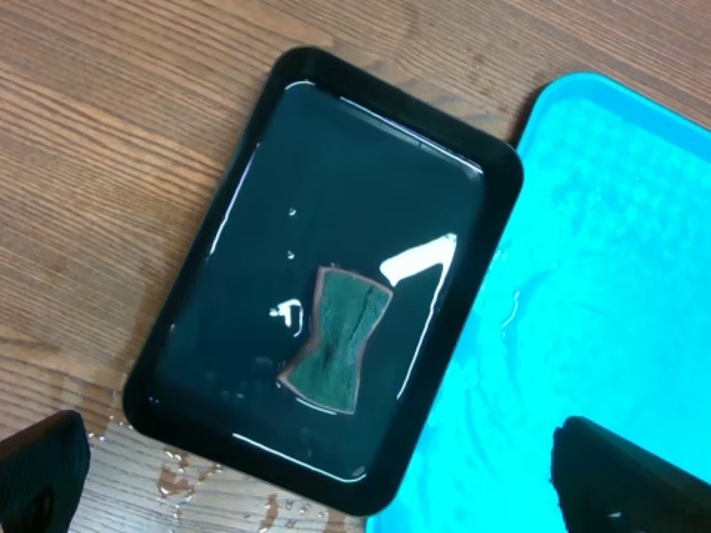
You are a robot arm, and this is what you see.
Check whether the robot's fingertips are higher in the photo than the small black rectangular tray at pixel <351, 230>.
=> no
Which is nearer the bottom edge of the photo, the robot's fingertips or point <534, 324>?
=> the robot's fingertips
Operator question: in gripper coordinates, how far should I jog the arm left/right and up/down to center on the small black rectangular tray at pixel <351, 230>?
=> right 2.2 centimeters, then down 5.8 centimeters
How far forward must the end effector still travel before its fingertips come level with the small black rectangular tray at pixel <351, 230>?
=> 25.7 centimeters
